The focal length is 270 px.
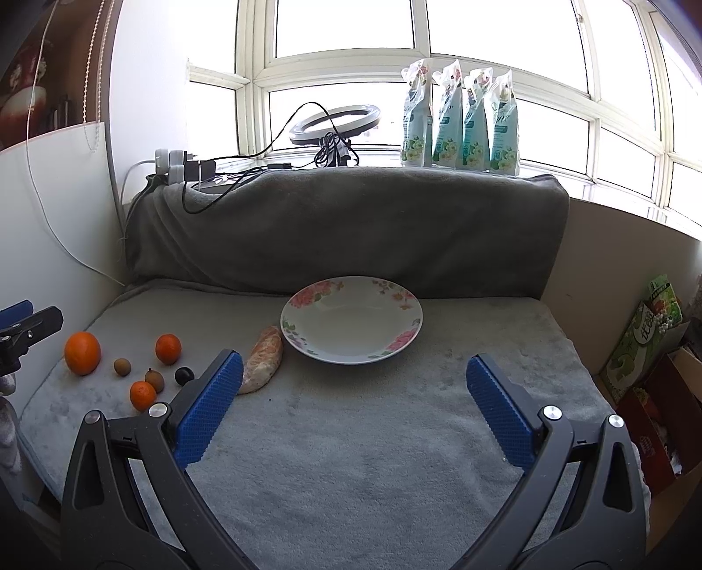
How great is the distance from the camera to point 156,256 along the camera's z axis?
431mm

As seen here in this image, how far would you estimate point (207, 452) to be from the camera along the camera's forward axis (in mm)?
186

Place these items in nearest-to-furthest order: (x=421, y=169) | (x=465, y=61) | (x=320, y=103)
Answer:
1. (x=421, y=169)
2. (x=465, y=61)
3. (x=320, y=103)

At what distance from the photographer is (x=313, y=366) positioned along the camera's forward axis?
0.296 meters

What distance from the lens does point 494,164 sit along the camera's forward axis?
1.515 feet

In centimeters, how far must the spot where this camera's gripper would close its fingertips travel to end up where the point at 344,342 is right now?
19.9

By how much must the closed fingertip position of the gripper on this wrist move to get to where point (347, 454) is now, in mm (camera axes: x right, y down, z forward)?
(-6, 117, 69)

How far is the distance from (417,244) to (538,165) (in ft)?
3.473

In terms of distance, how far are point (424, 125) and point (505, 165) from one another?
0.601ft

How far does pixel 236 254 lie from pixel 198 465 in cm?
30.9

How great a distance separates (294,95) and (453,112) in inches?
33.35

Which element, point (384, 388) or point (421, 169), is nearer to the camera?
point (384, 388)

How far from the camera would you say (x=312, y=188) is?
34.4cm

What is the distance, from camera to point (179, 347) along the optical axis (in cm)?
29.6

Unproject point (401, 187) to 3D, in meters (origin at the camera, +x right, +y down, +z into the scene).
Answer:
(0.063, -0.117, 0.335)

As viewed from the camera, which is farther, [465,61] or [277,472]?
[465,61]

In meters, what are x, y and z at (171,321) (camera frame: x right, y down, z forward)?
(-0.297, 0.072, 0.366)

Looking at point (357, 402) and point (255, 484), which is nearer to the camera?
point (255, 484)

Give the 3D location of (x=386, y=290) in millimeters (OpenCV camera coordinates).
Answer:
(48, 18, 390)

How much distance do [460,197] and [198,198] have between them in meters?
0.373

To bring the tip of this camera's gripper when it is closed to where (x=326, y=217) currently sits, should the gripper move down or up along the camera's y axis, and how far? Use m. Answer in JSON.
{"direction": "up", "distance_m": 0.117}

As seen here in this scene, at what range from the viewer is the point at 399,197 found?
0.341 metres

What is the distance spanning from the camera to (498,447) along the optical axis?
0.181m

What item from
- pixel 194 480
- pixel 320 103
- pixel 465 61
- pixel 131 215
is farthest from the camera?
pixel 320 103

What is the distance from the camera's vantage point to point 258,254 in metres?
0.391

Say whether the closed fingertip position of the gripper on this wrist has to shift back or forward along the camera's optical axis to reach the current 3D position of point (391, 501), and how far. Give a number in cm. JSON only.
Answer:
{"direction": "forward", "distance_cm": 2.5}

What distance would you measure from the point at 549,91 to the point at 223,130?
139.6 cm
